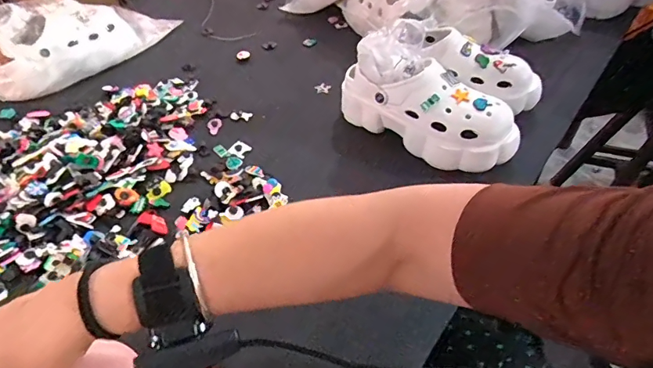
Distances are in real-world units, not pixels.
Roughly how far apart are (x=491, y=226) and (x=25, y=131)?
701mm

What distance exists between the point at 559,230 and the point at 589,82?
0.925 meters

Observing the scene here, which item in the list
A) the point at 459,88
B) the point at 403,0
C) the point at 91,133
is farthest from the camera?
the point at 403,0

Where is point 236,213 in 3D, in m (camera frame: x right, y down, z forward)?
(-0.114, 0.037, 0.562)

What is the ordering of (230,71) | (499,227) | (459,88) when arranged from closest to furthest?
1. (499,227)
2. (459,88)
3. (230,71)

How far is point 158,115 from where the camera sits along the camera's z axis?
2.327ft

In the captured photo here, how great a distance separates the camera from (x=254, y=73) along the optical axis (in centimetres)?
84.6

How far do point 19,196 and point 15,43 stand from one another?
1.037 ft

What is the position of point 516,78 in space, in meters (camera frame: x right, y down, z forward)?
(0.286, -0.158, 0.663)

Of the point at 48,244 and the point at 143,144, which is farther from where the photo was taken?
the point at 143,144

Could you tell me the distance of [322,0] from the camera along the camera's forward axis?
972mm

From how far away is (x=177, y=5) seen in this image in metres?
1.128

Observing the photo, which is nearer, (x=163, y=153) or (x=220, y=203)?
(x=220, y=203)

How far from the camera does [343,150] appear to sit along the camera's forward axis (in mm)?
672

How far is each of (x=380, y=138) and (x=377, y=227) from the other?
373 millimetres

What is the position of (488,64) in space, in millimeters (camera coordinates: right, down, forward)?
(244, -180, 662)

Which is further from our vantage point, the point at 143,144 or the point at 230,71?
the point at 230,71

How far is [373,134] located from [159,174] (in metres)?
0.319

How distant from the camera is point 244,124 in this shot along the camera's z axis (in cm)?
71.0

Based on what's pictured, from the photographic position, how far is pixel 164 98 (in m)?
0.747

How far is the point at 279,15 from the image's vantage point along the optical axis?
3.228 ft

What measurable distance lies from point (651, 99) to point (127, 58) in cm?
126.7

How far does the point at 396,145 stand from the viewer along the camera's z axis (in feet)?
2.107
